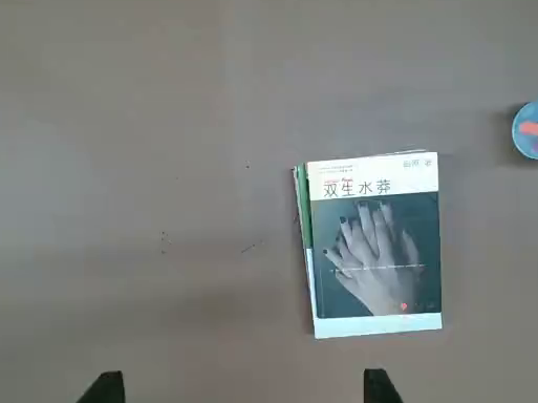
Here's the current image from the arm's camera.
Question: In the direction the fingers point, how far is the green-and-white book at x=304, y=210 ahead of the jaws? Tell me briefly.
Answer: About 0.399 metres along the axis.

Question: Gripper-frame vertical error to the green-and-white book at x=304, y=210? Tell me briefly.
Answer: 0.034 metres up.

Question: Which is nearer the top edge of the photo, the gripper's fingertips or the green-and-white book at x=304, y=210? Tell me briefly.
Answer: The green-and-white book at x=304, y=210 is closer to the top edge than the gripper's fingertips.

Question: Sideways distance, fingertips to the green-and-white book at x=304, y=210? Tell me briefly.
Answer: Just about 0.054 metres right.

